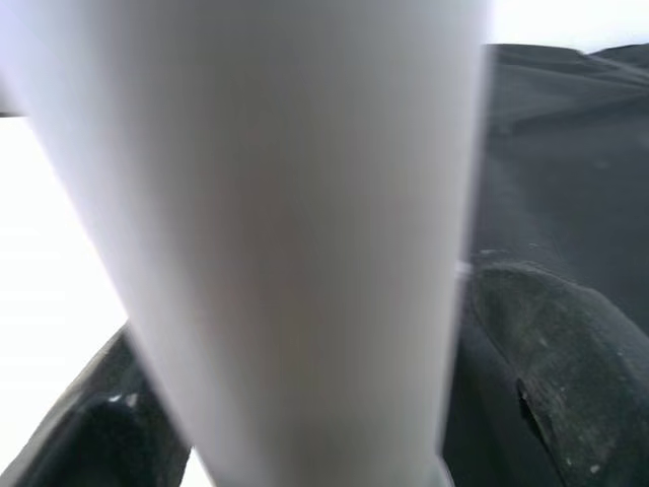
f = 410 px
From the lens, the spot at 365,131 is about 5 cm away.
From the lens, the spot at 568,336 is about 6 cm away.
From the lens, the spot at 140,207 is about 5 cm away.
